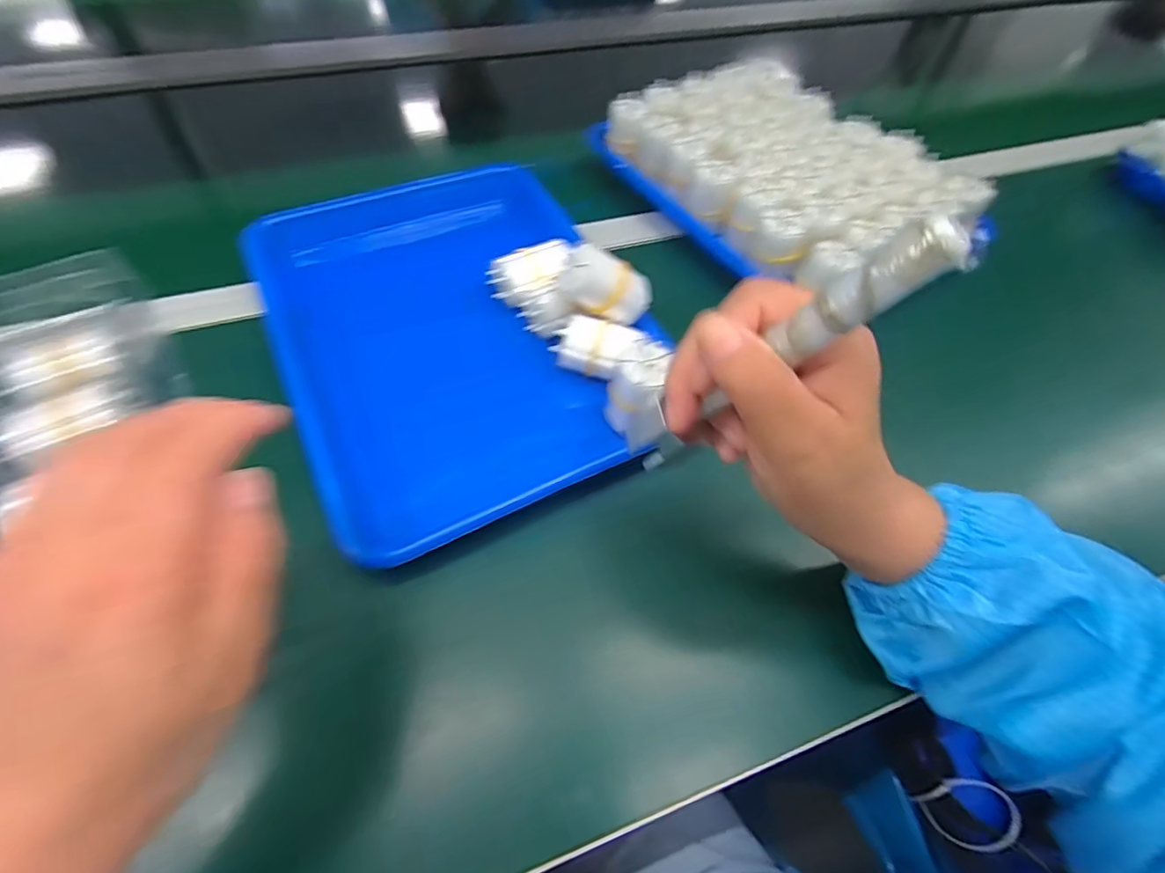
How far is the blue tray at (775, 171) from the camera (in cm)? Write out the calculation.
Edges: (604, 135), (993, 199)
Actual size ≈ 36.6 cm
Apparent size = √((993 - 604)² + (199 - 135)²) = 394 px
Focal length ≈ 540 px
Distance from the camera = focal length × actual size / apparent size = 540 × 36.6 / 394 = 50.2 cm
